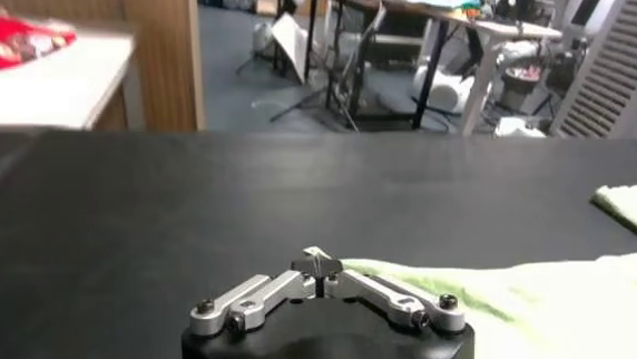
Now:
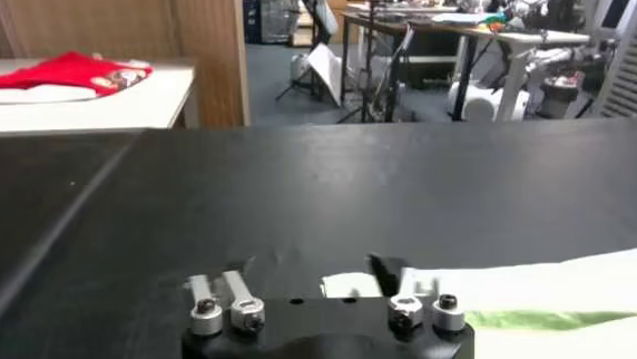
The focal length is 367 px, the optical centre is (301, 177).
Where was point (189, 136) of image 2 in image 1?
[108, 139]
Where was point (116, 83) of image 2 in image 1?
[19, 52]
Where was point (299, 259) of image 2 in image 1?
out of view
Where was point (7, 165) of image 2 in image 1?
out of view
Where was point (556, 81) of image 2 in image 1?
[516, 73]
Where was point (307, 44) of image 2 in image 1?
[272, 12]
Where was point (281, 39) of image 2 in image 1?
[243, 5]
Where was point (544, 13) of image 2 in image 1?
[511, 3]
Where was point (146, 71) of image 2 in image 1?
[66, 38]
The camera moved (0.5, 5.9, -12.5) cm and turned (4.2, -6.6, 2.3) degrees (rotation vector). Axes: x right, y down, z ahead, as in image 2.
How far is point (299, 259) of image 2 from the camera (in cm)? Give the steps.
In image 1: out of view, so can't triangulate
Depth ≈ 30.2 cm
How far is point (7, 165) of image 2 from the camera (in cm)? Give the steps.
In image 1: out of view, so can't triangulate
Depth ≈ 44.2 cm
